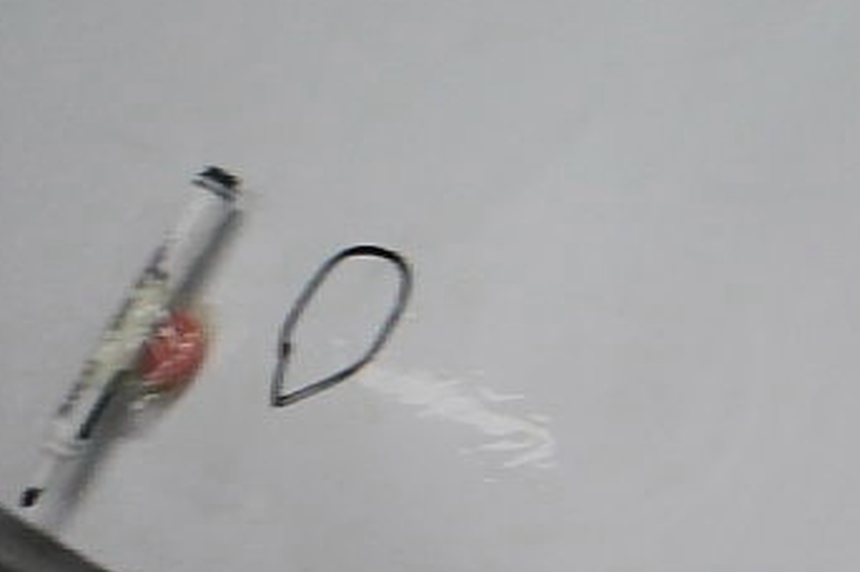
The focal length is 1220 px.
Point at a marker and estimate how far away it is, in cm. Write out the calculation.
Position in the image: (211, 209)
Endpoints: (30, 505), (228, 173)
Span in pixels = √((228 - 30)² + (505 - 173)²) = 387 px
Real span ≈ 14.2 cm
Depth = focal length × real span / span in pixels = 1220 × 14.2 / 387 = 44.8 cm
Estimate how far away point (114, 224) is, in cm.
49.6
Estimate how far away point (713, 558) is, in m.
0.362
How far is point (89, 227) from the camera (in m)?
0.501
